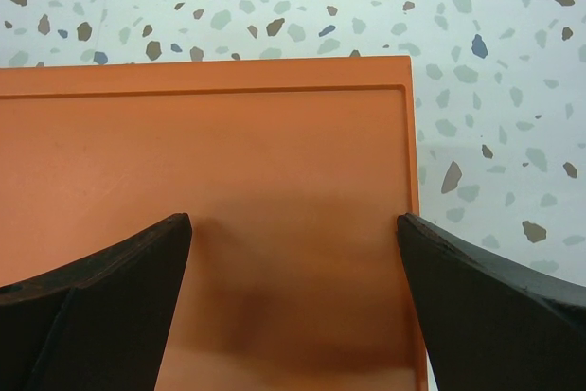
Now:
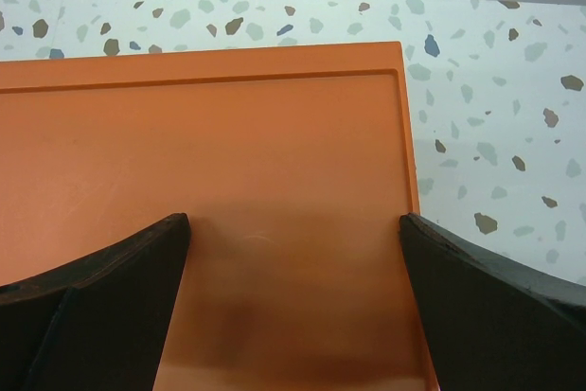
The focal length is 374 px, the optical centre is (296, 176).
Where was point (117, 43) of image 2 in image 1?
[159, 45]
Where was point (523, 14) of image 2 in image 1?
[579, 12]
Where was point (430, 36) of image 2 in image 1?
[477, 36]
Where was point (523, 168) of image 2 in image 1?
[574, 175]
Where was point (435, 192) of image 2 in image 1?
[481, 199]
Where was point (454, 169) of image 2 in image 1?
[502, 176]
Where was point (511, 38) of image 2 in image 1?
[565, 37]
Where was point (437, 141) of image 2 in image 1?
[484, 146]
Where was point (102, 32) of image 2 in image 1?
[144, 34]
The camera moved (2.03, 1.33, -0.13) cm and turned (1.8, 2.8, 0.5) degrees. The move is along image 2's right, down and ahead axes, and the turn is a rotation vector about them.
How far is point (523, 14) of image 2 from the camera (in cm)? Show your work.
Match in image 1: (579, 12)
Lens distortion: small
Without the rotation = (579, 12) rotated by (-1.8, -2.8, -0.5) degrees = (547, 29)
Shift in x = 547 - 523 = 24 px
Pixels from centre = 547 - 296 = 251 px
Depth = (focal length × move right - pixels from centre × move ahead) / shift = (374 × 2.03 - 251 × (-0.13)) / 24 = (759.22 - (-32.63)) / 24 = 791.85 / 24 = 33.0 cm
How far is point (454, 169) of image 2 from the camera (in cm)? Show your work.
Match in image 1: (502, 176)
Lens distortion: small
Without the rotation = (502, 176) rotated by (-1.8, -2.8, -0.5) degrees = (479, 186)
Shift in x = 479 - 454 = 25 px
Pixels from centre = 479 - 296 = 183 px
Depth = (focal length × move right - pixels from centre × move ahead) / shift = (374 × 2.03 - 183 × (-0.13)) / 25 = (759.22 - (-23.79)) / 25 = 783.01 / 25 = 31.3 cm
